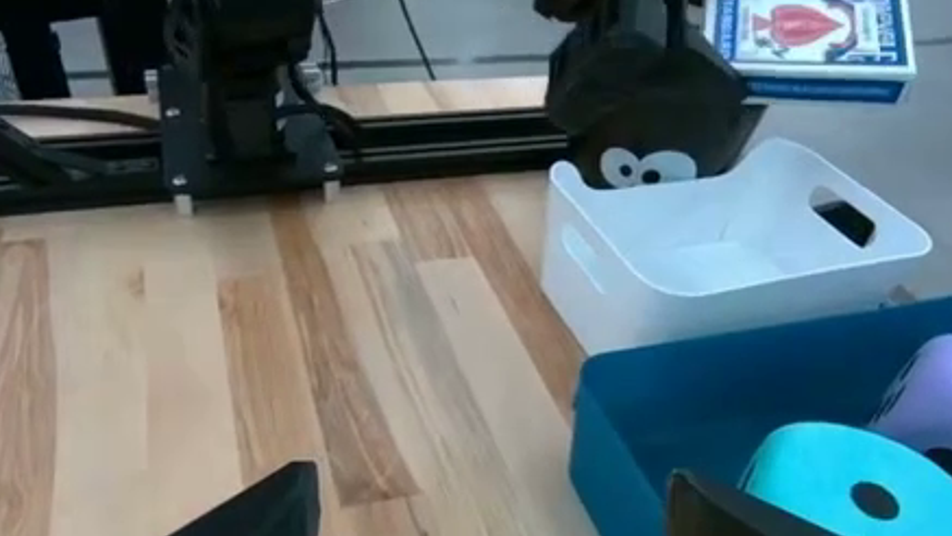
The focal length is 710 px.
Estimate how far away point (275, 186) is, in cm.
51.9
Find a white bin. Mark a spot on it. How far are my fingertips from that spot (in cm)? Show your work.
Where the fingertips would meet: pixel (496, 495), depth ~ 10.9 cm
White bin: pixel (700, 258), depth ~ 50.7 cm
Ahead = object depth - fingertip depth = 50.7 - 10.9 = 39.8 cm
Right of the fingertips ~ 18.4 cm
Down from the fingertips ~ -10.1 cm
Total distance = sqrt(ahead**2 + right**2 + down**2) = sqrt(39.8**2 + 18.4**2 + (-10.1)**2) = 45.0 cm
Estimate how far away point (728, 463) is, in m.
0.380
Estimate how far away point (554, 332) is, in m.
0.450
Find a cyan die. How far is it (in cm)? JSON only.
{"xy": [855, 482], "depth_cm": 26.8}
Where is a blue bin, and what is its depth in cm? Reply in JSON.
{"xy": [685, 402], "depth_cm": 37.8}
